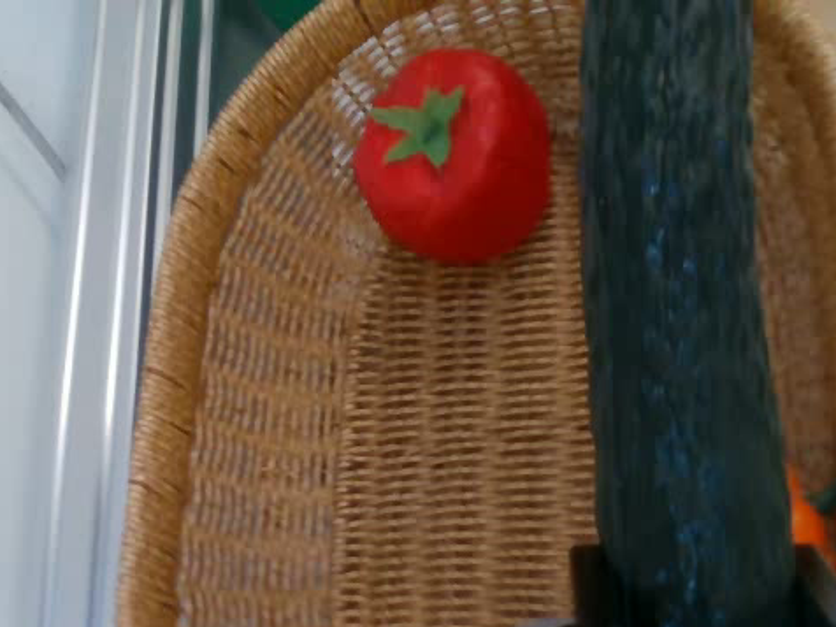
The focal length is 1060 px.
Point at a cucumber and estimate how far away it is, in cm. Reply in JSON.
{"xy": [677, 389], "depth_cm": 15.4}
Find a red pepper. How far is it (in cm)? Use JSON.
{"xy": [457, 153], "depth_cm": 38.2}
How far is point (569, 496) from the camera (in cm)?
39.1
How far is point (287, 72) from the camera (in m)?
0.426
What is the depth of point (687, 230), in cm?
15.6
